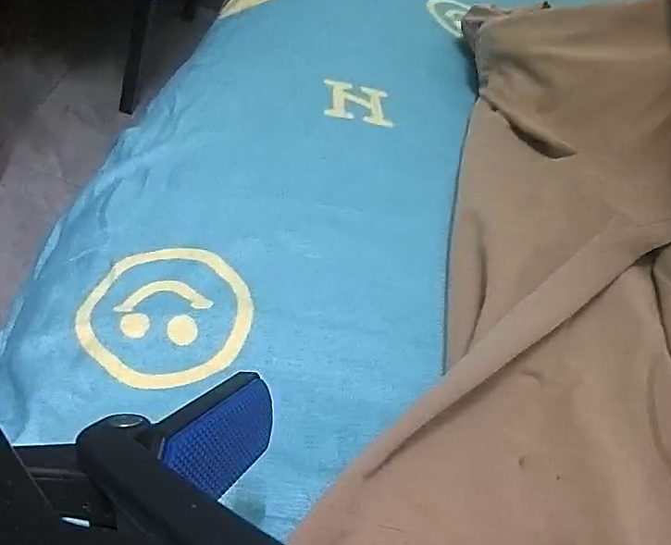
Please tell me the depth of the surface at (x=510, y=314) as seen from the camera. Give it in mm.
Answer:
295
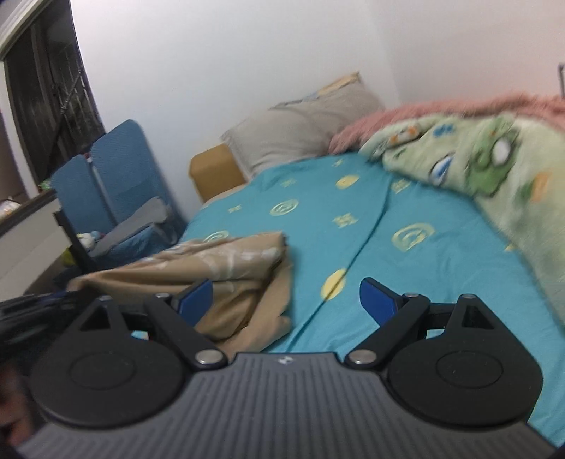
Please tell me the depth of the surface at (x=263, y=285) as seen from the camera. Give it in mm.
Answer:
390
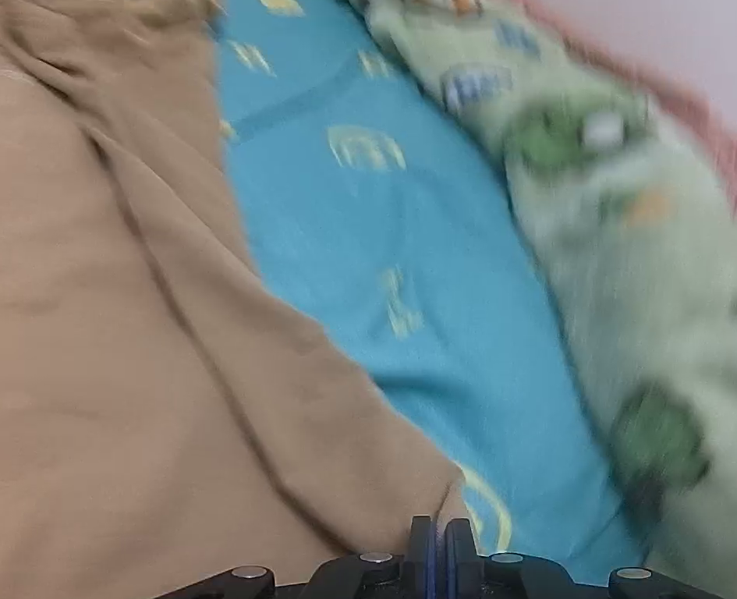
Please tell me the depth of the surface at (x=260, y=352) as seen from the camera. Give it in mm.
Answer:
236
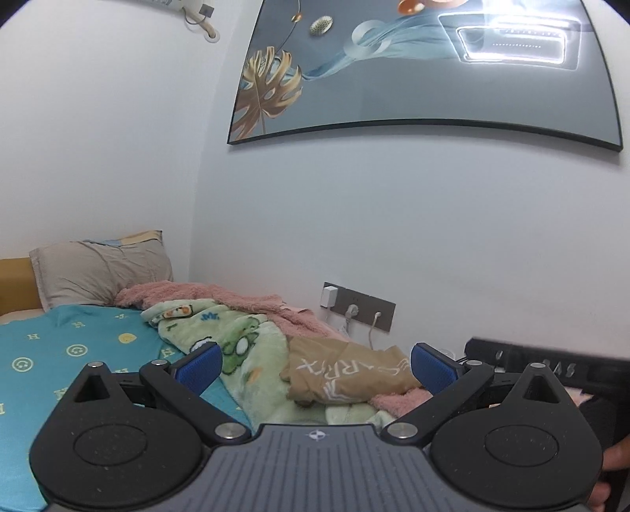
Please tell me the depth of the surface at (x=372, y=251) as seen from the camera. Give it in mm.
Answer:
854
